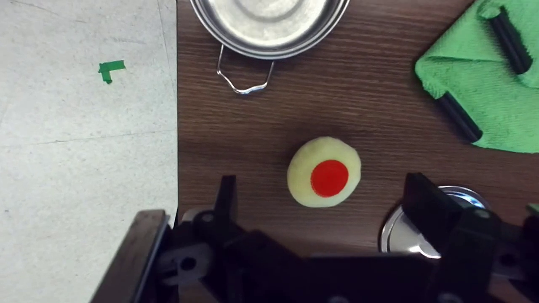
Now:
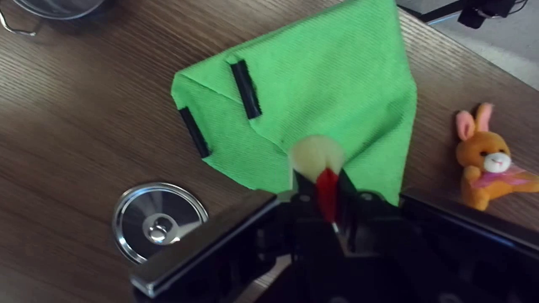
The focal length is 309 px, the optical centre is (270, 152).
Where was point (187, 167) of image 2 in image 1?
[449, 160]
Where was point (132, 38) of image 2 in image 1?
[353, 44]
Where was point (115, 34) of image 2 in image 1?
[332, 47]
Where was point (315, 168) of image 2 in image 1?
out of view
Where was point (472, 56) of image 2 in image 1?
out of view
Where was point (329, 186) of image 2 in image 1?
out of view
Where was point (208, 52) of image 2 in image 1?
[447, 19]
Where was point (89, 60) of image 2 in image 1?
[310, 91]
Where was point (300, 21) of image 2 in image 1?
out of view
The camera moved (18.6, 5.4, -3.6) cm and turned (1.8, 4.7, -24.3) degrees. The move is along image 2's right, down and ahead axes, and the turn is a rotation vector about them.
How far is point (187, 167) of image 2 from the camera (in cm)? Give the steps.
Same point in image 1: (449, 160)
Lens distortion: small
Without the rotation = (449, 160) rotated by (-1.8, -4.7, 24.3) degrees = (398, 234)
Shift in x = 398 − 187 = 211 px
Pixels from centre = 398 − 270 = 128 px
Depth = (focal length × move right − pixels from centre × move ahead) / shift = (309 × 18.6 − 128 × (-3.6)) / 211 = (5747.4 − (-460.8)) / 211 = 6208.2 / 211 = 29.4 cm
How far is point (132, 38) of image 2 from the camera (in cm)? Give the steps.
Same point in image 1: (353, 44)
Lens distortion: small
Without the rotation = (353, 44) rotated by (-1.8, -4.7, 24.3) degrees = (360, 94)
Shift in x = 360 − 132 = 228 px
Pixels from centre = 360 − 270 = 90 px
Depth = (focal length × move right − pixels from centre × move ahead) / shift = (309 × 18.6 − 90 × (-3.6)) / 228 = (5747.4 − (-324)) / 228 = 6071.4 / 228 = 26.6 cm
